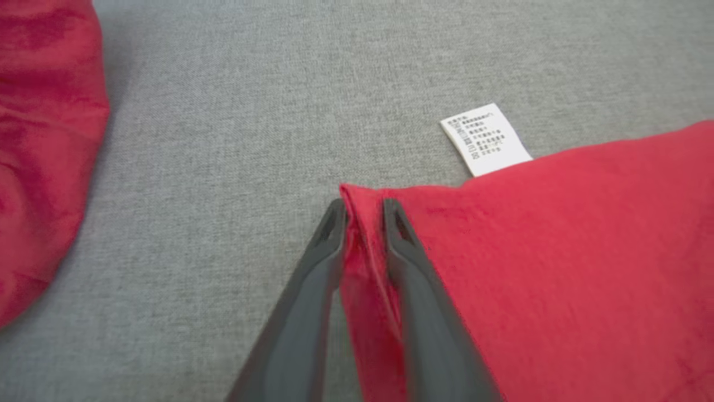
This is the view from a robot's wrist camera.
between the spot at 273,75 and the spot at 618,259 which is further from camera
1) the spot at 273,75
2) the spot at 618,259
1
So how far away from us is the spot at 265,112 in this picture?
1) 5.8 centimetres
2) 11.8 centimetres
2
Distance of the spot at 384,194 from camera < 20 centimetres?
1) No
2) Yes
2
